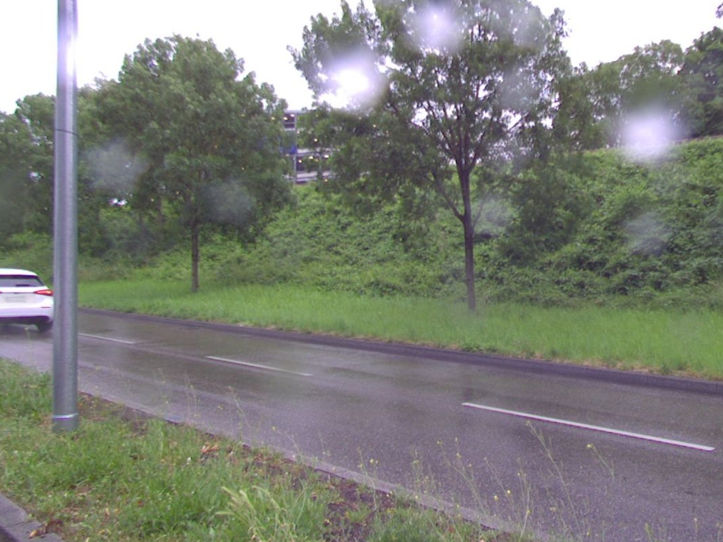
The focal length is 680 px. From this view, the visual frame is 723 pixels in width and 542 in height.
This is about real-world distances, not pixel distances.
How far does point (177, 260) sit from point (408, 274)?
2045 cm

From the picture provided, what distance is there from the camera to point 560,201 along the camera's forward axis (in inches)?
554

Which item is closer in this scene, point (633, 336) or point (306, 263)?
point (633, 336)

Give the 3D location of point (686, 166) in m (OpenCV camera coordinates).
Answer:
(11.68, -3.67, 23.05)

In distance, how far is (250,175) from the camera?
85.6 feet

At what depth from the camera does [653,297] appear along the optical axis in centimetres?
1636

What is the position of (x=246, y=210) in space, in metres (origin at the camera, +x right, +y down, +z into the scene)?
(-4.12, -2.18, 25.92)

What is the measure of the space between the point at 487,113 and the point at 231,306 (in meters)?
10.8

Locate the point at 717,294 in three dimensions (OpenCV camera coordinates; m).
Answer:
(8.51, 0.58, 15.28)

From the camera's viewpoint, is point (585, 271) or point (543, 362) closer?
point (543, 362)

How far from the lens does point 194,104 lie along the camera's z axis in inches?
994

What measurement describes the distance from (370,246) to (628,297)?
1441cm

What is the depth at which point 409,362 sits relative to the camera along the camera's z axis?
12.8 m

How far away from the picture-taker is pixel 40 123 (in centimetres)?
3919

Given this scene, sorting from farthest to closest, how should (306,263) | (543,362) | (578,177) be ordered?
(306,263)
(578,177)
(543,362)

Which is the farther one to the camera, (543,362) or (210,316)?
(210,316)

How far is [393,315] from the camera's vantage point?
1796 centimetres

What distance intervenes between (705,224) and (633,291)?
430cm

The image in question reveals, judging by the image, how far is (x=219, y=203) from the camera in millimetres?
26227

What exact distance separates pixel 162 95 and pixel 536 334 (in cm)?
2050

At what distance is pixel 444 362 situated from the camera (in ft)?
39.8

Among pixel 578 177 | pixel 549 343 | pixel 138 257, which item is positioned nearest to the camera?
pixel 549 343

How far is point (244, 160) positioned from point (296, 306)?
10644mm
